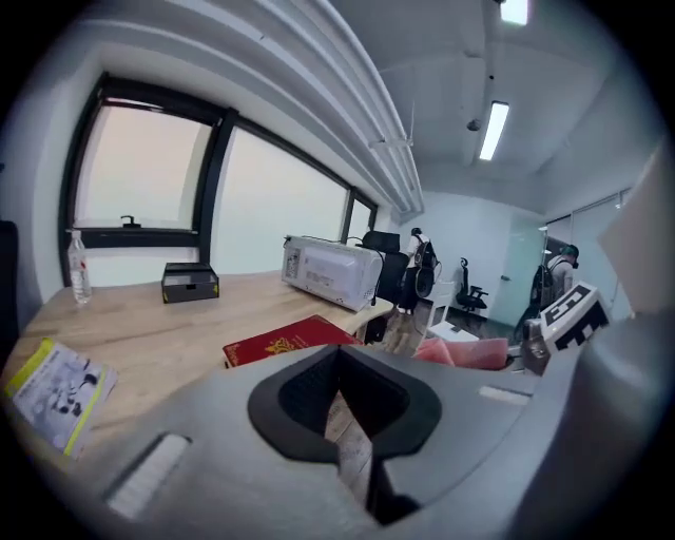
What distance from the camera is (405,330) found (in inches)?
79.33

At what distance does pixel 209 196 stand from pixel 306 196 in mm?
976

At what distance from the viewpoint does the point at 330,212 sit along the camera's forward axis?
78.16 inches

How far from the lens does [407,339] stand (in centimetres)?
181.2

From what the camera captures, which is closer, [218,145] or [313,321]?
[313,321]

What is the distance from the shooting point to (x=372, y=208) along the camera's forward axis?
2.766m

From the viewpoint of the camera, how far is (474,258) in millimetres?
2655

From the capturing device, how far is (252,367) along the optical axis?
0.068 m

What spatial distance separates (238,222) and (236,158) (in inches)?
19.02

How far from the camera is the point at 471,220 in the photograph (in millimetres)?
2656

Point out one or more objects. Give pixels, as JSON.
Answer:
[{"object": "ceiling strip lamp", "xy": [493, 130]}]

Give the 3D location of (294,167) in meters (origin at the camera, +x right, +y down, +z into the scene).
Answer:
(-0.396, -0.970, 1.365)

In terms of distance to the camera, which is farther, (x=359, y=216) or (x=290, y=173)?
(x=359, y=216)

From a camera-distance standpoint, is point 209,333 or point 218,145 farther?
point 218,145

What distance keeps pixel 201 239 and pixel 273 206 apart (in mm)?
678

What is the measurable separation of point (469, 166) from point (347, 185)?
308.5 cm

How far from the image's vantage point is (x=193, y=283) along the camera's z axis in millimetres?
444

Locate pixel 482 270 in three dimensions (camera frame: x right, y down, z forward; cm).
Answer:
(296.7, 6.3, 255.5)
